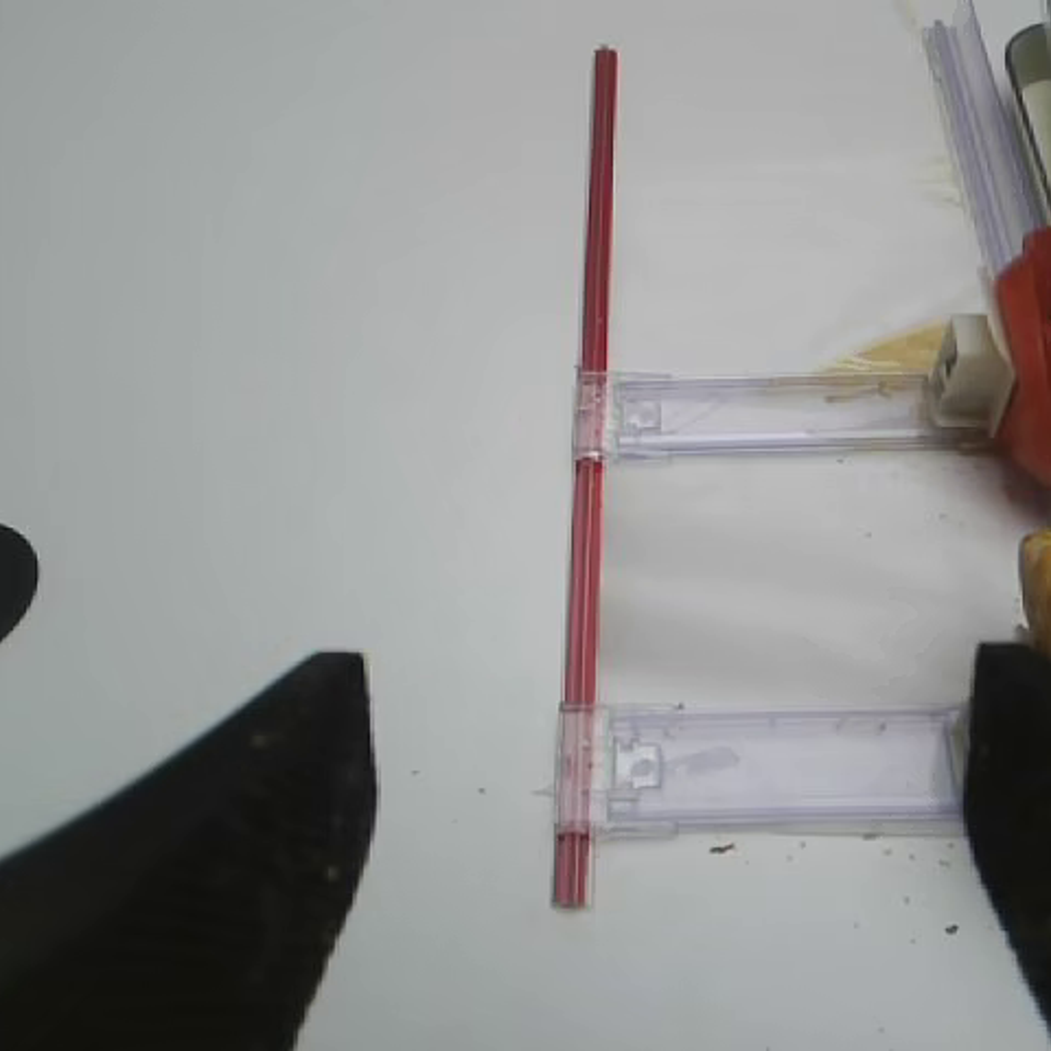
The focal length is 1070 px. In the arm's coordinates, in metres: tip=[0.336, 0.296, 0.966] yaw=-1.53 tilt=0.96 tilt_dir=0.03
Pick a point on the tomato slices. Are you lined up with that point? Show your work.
Tomato slices: pixel (1049, 362)
Going straight down, the gripper lands at: (660, 1004)
Error right in the picture: about 0.126 m
Error up in the picture: about 0.175 m
Picture right, in the arm's axes = (cos(yaw), sin(yaw)) = (cos(-1.53), sin(-1.53)) = (0.041, -0.999)
Picture up, in the arm's axes = (-sin(yaw), cos(yaw)) = (0.999, 0.041)
Move = error right * picture right + error up * picture up = 0.126 * (0.041, -0.999) + 0.175 * (0.999, 0.041) = (0.180, -0.119) m
Goal = tip + move = (0.336, 0.296) + (0.180, -0.119) = (0.516, 0.177) m
Length of the move = sqrt(0.180^2 + (-0.119)^2) = 0.216 m
Lined up (within 0.02 m)? 0.216 >= 0.02, so no
